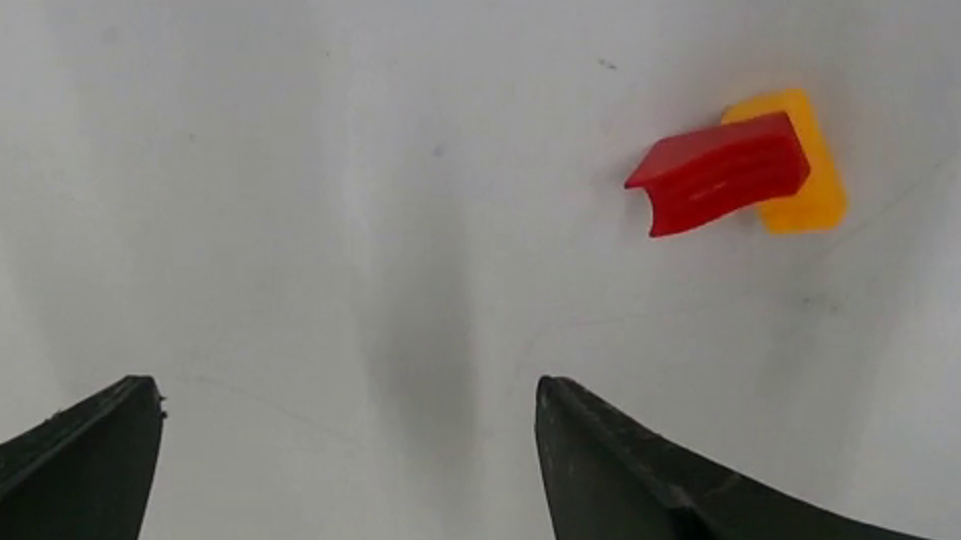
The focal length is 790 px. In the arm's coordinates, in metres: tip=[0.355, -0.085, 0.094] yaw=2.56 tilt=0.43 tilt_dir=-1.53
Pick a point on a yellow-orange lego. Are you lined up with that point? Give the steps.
Yellow-orange lego: pixel (816, 208)
Going straight down, the gripper lands at: (426, 221)
Offset right in the picture ≈ 0.093 m
Offset up in the picture ≈ 0.017 m
Picture right, in the arm's axes = (cos(yaw), sin(yaw)) = (cos(2.56), sin(2.56)) = (-0.836, 0.549)
Picture up, in the arm's axes = (-sin(yaw), cos(yaw)) = (-0.549, -0.836)
Move = offset right * picture right + offset up * picture up = 0.093 * (-0.836, 0.549) + 0.017 * (-0.549, -0.836) = (-0.087, 0.037) m
Goal = tip + move = (0.355, -0.085) + (-0.087, 0.037) = (0.268, -0.048) m
Distance to move = sqrt((-0.087)^2 + 0.037^2) = 0.095 m
Lined up (within 0.02 m)? 0.095 >= 0.02, so no
